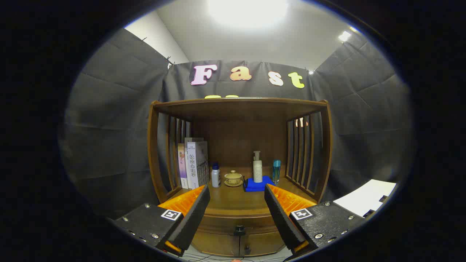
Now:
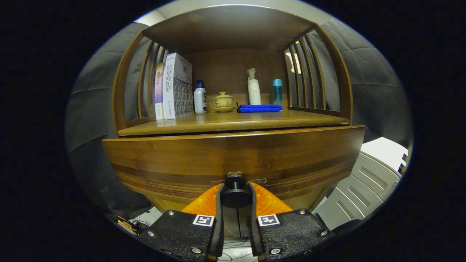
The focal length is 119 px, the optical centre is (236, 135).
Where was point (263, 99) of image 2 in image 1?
[265, 173]
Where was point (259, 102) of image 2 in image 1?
[261, 179]
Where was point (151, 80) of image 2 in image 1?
[175, 157]
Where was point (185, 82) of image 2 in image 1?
[203, 162]
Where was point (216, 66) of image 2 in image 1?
[227, 141]
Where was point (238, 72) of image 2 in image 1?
[246, 144]
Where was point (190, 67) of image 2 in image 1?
[206, 145]
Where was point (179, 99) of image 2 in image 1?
[201, 179]
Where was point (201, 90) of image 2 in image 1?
[217, 171]
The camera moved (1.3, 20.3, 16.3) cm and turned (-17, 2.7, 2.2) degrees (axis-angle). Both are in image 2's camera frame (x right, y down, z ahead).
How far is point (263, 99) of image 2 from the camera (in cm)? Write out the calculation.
Same point in image 1: (265, 173)
Lens distortion: too large to triangulate
Depth by eye ≈ 49.5 cm
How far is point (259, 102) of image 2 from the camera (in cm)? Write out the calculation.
Same point in image 1: (261, 179)
Lens distortion: too large to triangulate
Depth by eye ≈ 41.4 cm
